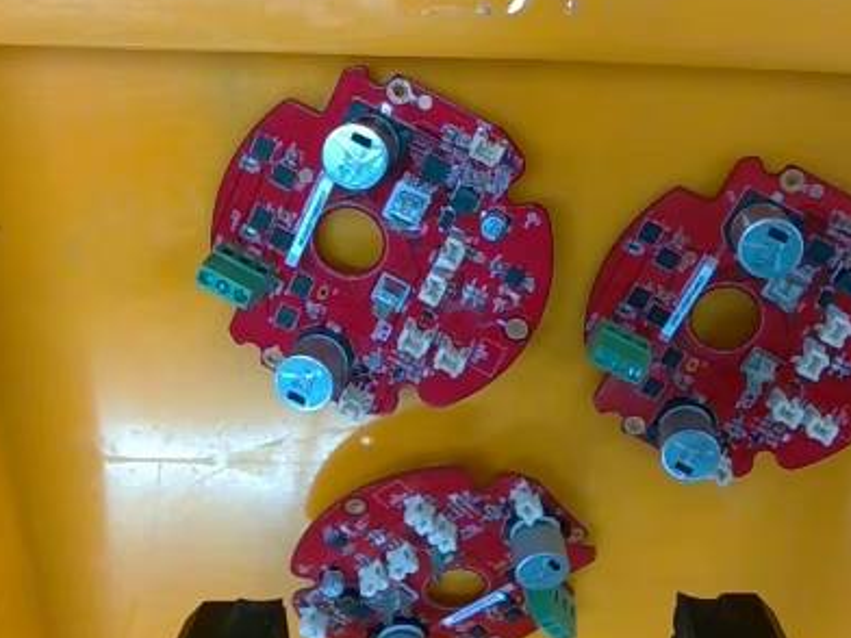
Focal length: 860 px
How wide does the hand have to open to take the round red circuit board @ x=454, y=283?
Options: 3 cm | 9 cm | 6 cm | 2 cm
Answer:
9 cm
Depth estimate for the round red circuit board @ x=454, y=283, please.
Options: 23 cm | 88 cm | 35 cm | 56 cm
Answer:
23 cm
